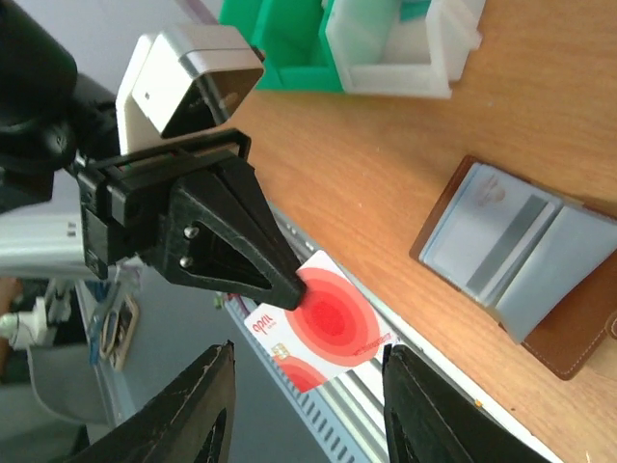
Question: Camera-relative depth: does the white bin at (384, 55) move closer or farther to get to the card holder at (581, 320)?
Answer: closer

Question: Toward the white bin at (384, 55): must the card holder at (581, 320) shift left or right in the frame?
Answer: left

Question: Compared to the card holder at (581, 320), which way vertically is the white bin at (384, 55) in the image, down or up?
Answer: up

